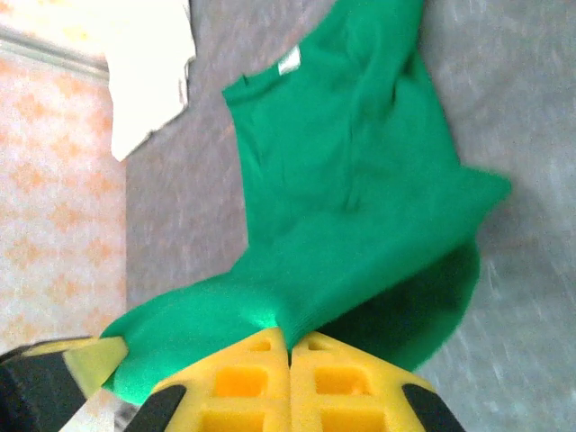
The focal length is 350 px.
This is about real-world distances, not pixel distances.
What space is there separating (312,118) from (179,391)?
0.930 feet

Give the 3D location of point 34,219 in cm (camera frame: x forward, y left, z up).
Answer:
(65.5, 48.3, -1.1)

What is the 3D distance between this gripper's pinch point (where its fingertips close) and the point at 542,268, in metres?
0.170

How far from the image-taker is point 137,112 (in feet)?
2.060

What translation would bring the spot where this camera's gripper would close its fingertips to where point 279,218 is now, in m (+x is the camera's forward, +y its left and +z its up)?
(0.248, 0.012, 0.030)

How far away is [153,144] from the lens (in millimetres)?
613

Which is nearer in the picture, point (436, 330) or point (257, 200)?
point (436, 330)

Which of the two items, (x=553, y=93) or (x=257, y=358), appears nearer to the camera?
(x=257, y=358)

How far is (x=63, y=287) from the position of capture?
664 mm

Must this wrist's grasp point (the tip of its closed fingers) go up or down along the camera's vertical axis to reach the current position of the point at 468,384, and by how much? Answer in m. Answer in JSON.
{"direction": "down", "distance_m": 0.071}

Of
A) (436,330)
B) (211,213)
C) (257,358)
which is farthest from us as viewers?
(211,213)

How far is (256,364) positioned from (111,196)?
788mm

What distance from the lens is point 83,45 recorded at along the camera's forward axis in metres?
0.716

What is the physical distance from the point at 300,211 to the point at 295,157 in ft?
0.166

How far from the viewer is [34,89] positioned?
2.280 feet

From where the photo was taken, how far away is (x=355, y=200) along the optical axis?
27.6cm

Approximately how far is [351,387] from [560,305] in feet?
0.572

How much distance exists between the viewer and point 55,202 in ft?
2.239

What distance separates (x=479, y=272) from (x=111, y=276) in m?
0.714

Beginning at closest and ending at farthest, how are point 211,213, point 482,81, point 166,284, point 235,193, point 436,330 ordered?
point 436,330, point 482,81, point 235,193, point 211,213, point 166,284

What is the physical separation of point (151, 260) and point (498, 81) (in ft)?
1.791

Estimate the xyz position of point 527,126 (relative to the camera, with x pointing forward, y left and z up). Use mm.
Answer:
(201, -136, 50)

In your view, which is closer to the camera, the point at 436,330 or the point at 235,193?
the point at 436,330

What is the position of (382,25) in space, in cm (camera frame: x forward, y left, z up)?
(25.1, -6.5, 13.5)

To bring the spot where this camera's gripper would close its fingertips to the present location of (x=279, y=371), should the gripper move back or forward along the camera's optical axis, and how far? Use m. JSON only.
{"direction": "back", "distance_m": 0.026}

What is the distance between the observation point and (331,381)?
71 mm

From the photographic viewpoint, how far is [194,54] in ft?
1.669
